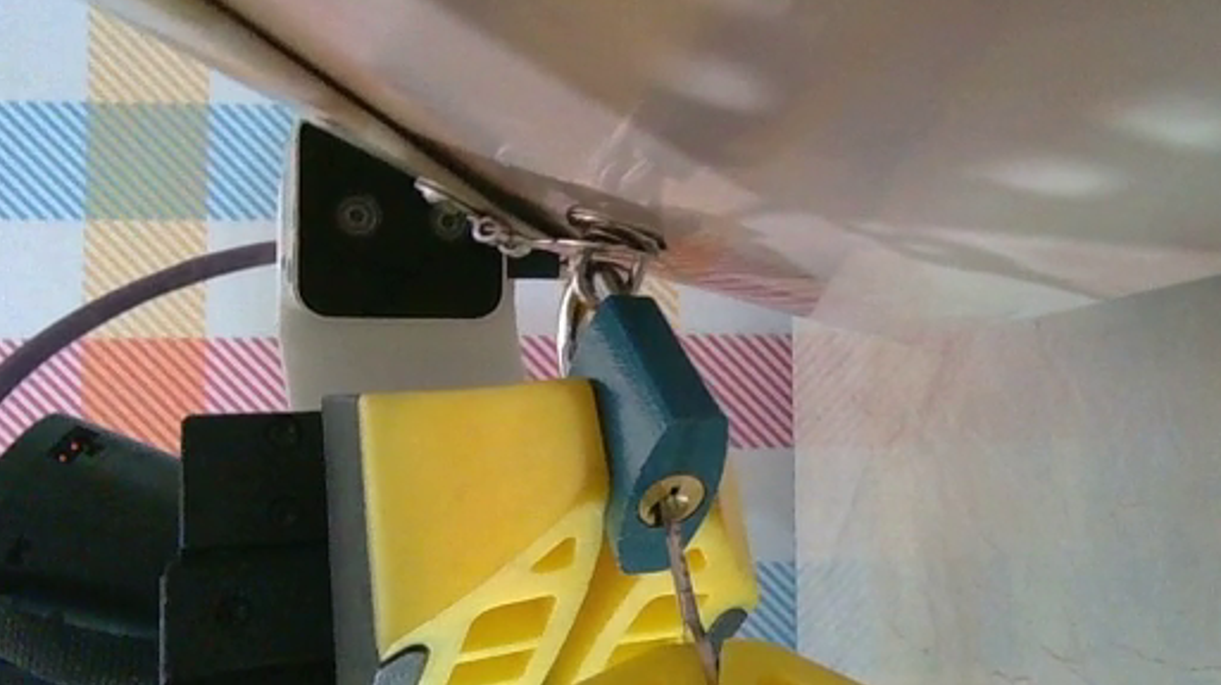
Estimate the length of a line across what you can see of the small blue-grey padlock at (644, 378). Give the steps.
True size ≈ 2.8 cm
Endpoints: (626, 296), (677, 524)
Apparent size = √((677 - 626)² + (524 - 296)²) = 234 px
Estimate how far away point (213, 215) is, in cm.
68.7
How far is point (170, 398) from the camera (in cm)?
67.8
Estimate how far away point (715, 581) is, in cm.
12.3
